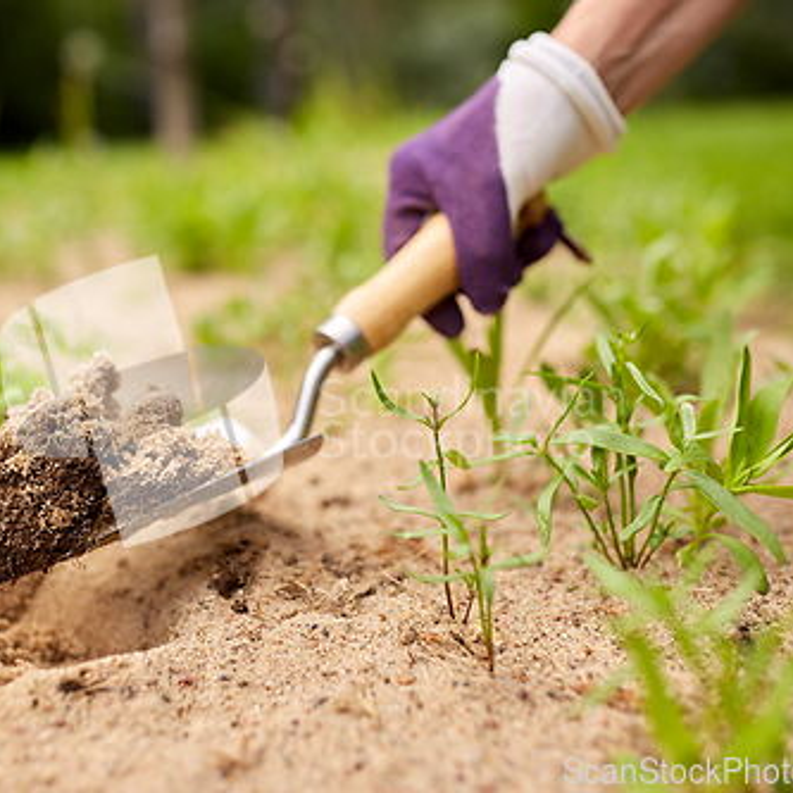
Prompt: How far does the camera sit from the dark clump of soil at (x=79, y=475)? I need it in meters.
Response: 0.451 m

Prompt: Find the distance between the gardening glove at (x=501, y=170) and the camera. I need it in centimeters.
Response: 52.1 cm

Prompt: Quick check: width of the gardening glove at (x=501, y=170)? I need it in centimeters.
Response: 11.2 cm

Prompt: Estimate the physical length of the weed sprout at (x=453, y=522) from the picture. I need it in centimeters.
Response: 13.9 cm

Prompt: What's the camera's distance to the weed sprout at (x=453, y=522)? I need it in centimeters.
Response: 38.9 cm

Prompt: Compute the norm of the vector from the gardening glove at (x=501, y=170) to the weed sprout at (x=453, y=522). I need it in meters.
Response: 0.227 m

